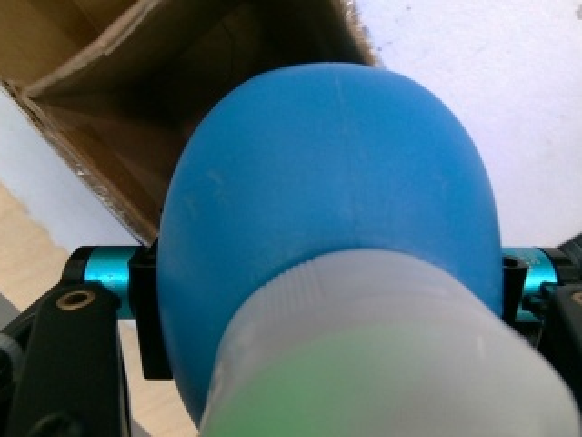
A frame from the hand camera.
[request] What's the camera's distance to the point at column 479, row 108 (centimeters)?
[reply] 30.0 centimeters, roughly.
[request] In three-dimensional space, how far apart are the cardboard box at column 162, row 82 and the pale ribbed cap at column 381, row 363 (centimeters)?
[reply] Roughly 26.4 centimeters in a straight line.
[request] Looking at this photo, is the cardboard box at column 162, row 82 farther from the camera than the blue bottle at column 335, row 237?
[reply] yes
[request] Compare the depth of the point at column 108, row 275 and the pale ribbed cap at column 381, row 363. Which is farther?
[reply] The point at column 108, row 275 is further.
[request] What's the 3D distance the point at column 108, row 275 to the blue bottle at column 335, row 237 (centimeters)?
[reply] Looks like 5.8 centimeters.
[request] Of the point at column 493, row 75 and the point at column 131, row 168, which one is farther from the camera?
[reply] The point at column 493, row 75 is further.
[request] Which is nearest the camera out of the point at column 70, row 330 and the point at column 555, row 66?
[reply] Looks like the point at column 70, row 330.
[request] How far is the point at column 435, row 223 from me, looking through this camera (centimeters)?
[reply] Roughly 8.3 centimeters from the viewpoint.
